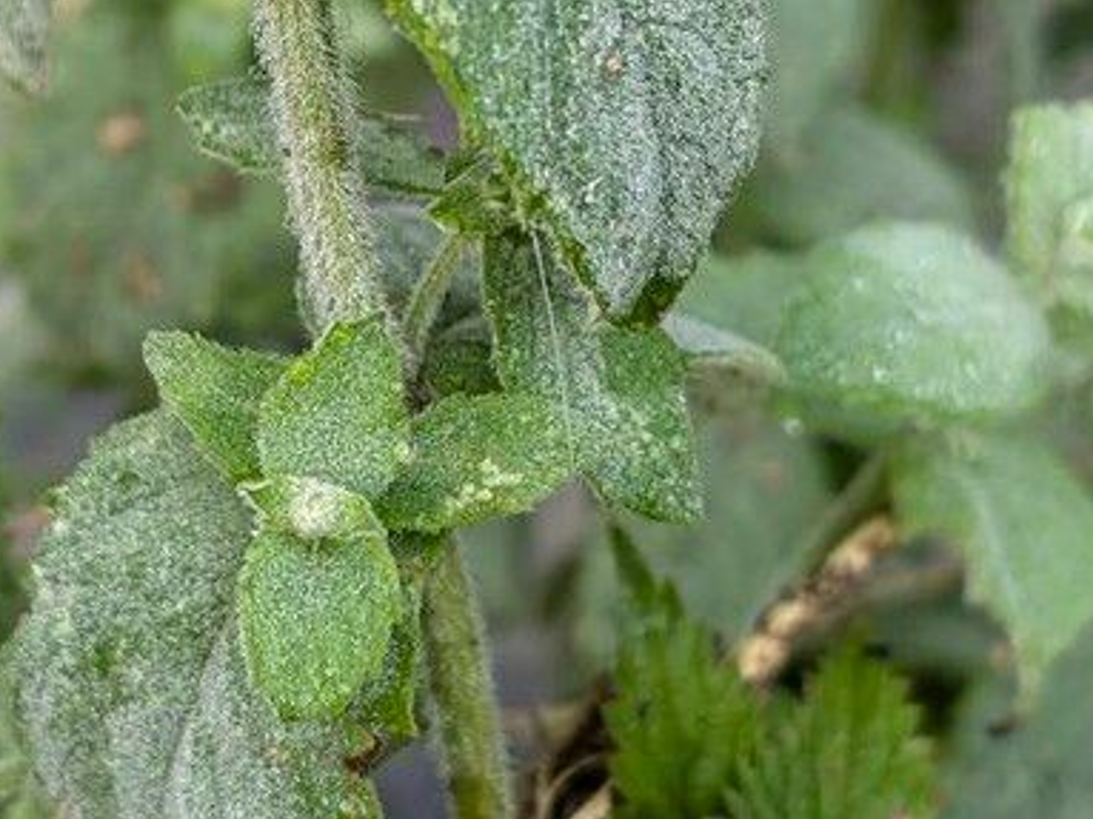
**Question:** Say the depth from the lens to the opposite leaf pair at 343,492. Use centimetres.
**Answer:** 33.1cm

